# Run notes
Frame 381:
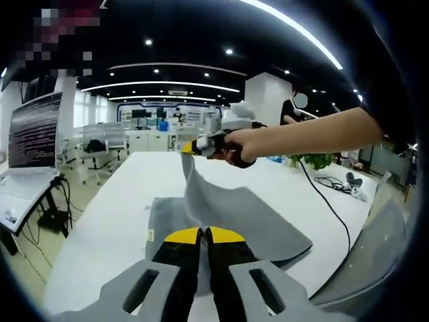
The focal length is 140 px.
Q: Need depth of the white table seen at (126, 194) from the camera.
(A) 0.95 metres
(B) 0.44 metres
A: B
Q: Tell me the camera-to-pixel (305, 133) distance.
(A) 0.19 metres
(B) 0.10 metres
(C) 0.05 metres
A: A
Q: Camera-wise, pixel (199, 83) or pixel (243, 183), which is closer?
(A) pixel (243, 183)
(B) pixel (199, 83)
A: A
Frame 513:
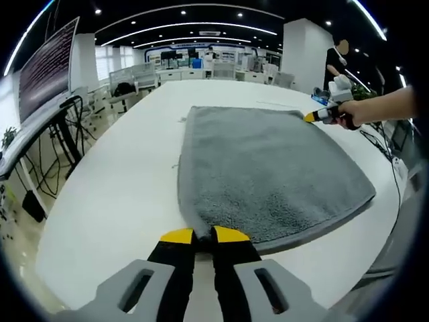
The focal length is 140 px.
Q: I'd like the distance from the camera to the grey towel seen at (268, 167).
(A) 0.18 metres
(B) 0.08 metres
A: A
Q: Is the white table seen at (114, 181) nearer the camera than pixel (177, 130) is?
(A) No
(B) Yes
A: B
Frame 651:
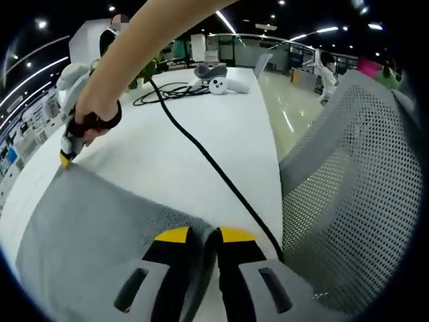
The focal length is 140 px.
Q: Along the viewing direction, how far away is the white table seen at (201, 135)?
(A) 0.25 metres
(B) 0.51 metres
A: A
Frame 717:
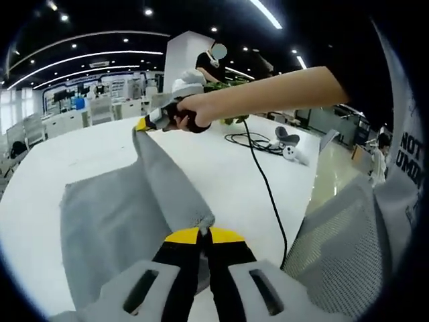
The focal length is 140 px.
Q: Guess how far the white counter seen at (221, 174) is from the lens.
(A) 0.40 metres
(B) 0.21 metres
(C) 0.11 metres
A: A
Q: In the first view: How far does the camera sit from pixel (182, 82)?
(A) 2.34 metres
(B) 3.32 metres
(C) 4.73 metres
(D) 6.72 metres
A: C
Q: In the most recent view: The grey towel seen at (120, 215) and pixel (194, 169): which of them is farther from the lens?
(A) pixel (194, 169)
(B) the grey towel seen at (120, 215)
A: A
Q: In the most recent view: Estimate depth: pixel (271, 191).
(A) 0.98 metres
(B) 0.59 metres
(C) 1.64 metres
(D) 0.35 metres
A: D
